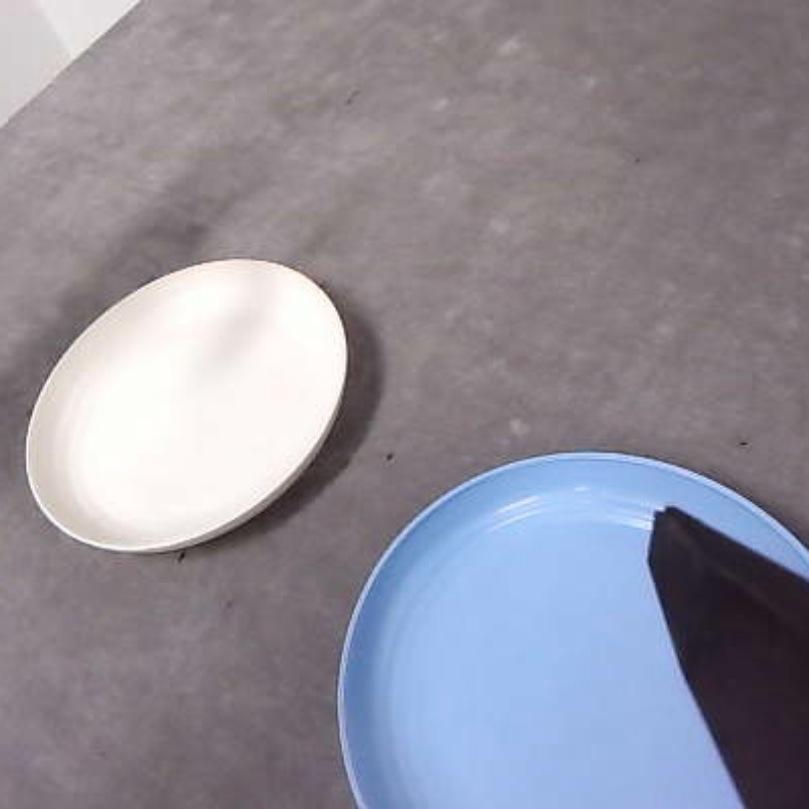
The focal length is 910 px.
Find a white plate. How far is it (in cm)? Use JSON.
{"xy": [189, 405], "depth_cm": 54.5}
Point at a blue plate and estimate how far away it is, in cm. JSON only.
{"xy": [512, 676], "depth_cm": 38.1}
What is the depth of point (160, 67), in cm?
81.4
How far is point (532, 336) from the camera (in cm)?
49.2
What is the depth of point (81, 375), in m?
0.573
